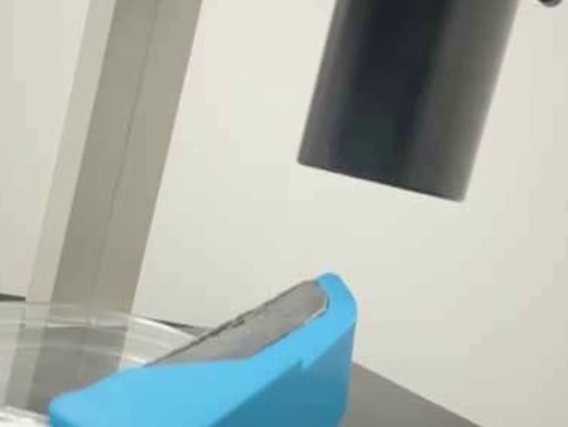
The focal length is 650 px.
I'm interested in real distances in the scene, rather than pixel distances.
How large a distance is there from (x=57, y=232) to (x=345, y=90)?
16.5cm

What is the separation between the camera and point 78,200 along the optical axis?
275 millimetres

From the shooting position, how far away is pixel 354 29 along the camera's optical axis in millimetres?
156

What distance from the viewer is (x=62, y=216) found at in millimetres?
275

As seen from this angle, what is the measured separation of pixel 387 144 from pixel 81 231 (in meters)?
0.170

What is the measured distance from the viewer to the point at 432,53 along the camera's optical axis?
14.9cm

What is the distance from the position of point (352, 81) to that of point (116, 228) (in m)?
0.167

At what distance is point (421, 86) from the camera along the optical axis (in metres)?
0.149

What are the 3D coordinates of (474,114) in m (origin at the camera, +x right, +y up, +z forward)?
(0.044, 0.023, 0.156)

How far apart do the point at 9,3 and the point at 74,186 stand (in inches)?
25.07

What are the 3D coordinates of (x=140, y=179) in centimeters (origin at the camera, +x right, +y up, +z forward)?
(-6.5, 1.6, 29.2)

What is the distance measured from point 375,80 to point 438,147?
21mm

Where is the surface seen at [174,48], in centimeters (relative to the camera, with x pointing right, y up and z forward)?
(-4.9, 7.3, 28.7)

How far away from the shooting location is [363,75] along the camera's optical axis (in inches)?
6.01

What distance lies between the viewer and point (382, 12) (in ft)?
0.498

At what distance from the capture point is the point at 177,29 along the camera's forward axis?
0.285m

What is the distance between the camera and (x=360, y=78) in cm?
15.3
